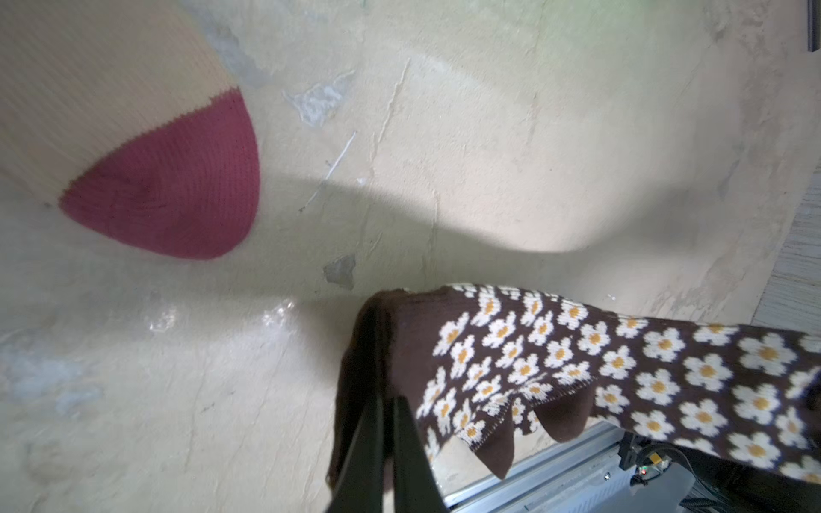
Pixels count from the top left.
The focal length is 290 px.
Input: The distance from the gripper fingertips to the daisy sock @ column 500, row 360 is what (inches)? A rough figure will do.
Output: 3 inches
